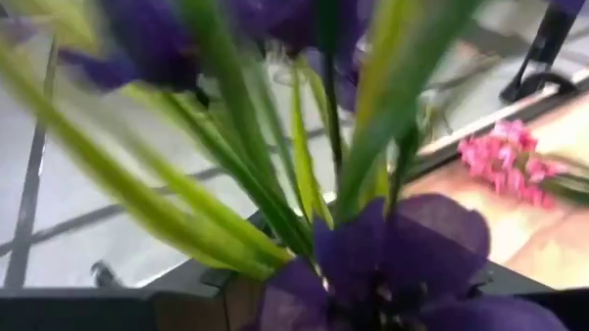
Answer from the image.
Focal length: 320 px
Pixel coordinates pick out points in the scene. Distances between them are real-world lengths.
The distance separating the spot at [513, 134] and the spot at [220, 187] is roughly 1410 millimeters.
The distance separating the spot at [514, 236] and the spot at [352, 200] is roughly 345 millimeters.
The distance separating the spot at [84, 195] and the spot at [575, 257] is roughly 1861 millimeters.
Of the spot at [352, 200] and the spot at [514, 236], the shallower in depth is the spot at [352, 200].
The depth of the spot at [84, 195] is 1600 millimeters.
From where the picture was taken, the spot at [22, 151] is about 1884 millimeters away.
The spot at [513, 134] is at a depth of 383 millimeters.
